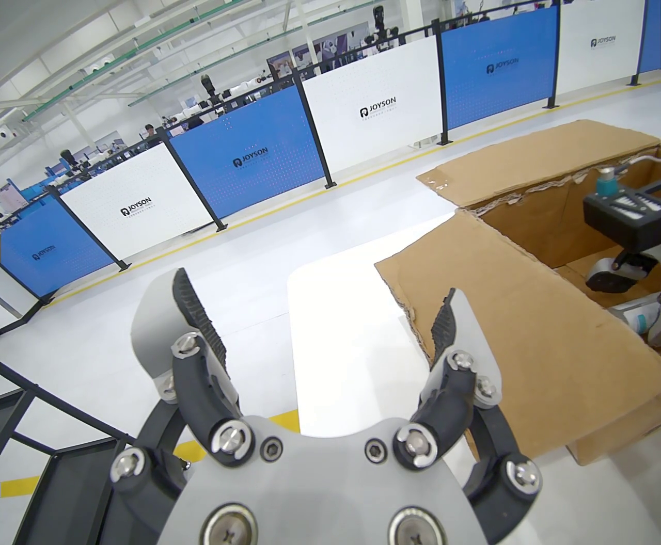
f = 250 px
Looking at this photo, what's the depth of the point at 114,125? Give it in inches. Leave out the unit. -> 235.8
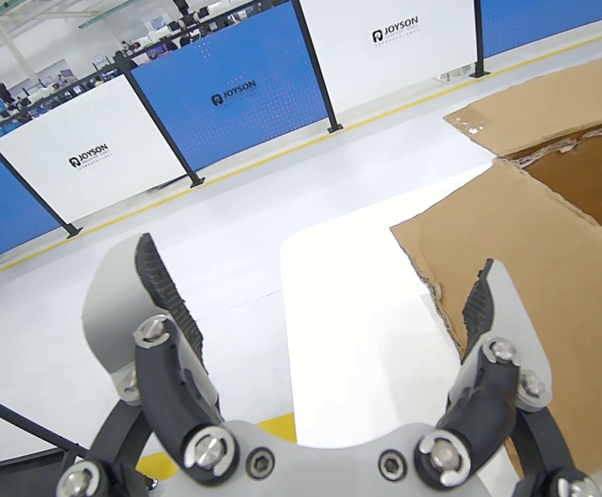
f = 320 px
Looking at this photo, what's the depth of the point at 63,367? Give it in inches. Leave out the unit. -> 64.7
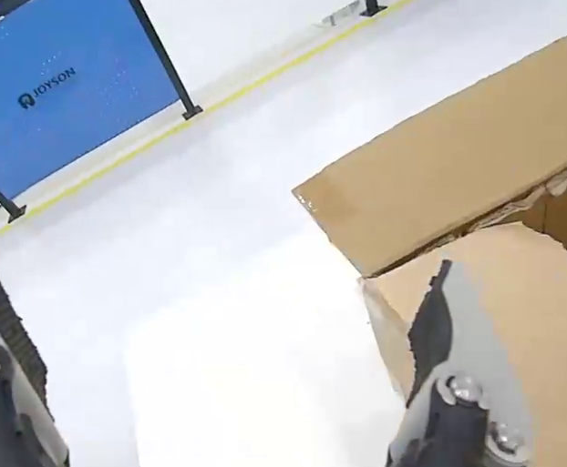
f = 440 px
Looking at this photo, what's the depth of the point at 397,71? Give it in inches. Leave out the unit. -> 91.3
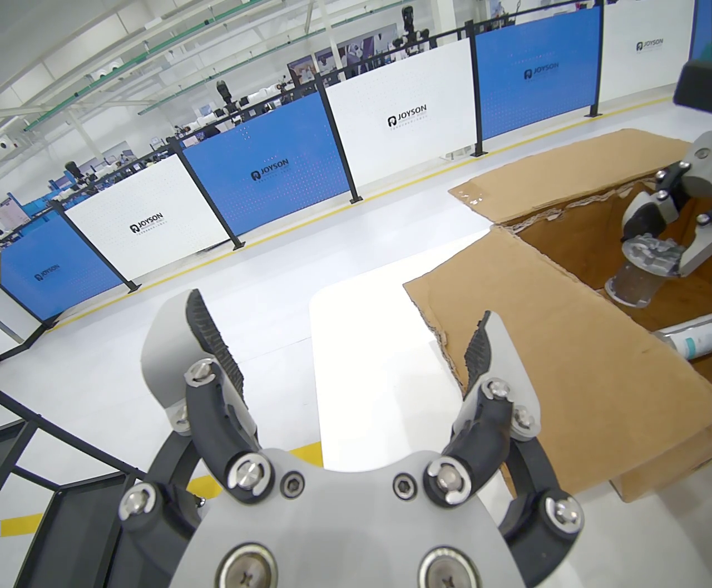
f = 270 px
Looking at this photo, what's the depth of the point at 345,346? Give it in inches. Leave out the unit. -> 17.1
